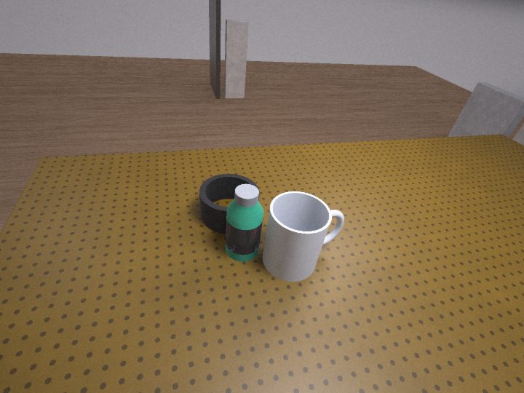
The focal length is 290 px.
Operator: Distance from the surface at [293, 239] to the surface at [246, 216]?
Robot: 6.5 centimetres
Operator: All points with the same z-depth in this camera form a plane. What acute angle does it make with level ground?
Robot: 51 deg
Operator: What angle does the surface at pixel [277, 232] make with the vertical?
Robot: 0 deg
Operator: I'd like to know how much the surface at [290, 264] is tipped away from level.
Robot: 90 deg
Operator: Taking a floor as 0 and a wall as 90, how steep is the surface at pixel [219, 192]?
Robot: 90 deg
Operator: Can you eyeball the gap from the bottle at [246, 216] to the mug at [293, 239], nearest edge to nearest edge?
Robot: 0.7 centimetres
